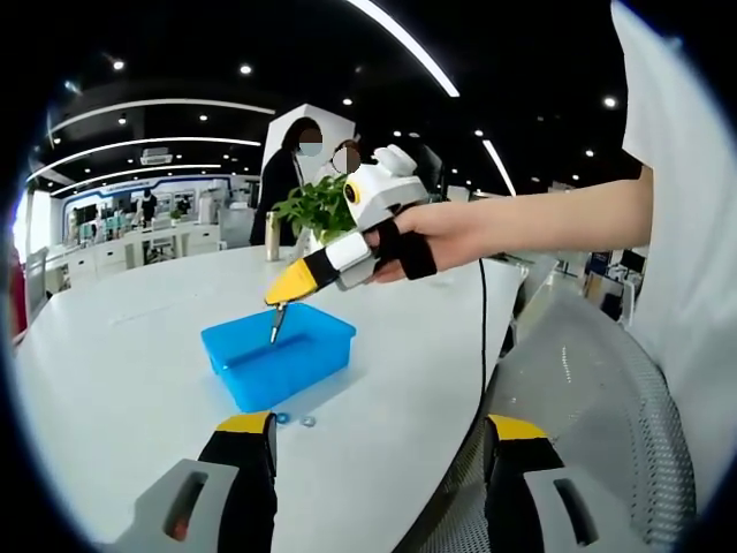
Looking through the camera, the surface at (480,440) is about 20.8 centimetres away.
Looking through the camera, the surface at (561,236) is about 18.1 centimetres away.
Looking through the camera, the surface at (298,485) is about 14.3 centimetres away.
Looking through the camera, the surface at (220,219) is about 206.4 centimetres away.
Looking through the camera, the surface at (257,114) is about 250.1 centimetres away.
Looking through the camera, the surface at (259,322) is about 30.3 centimetres away.
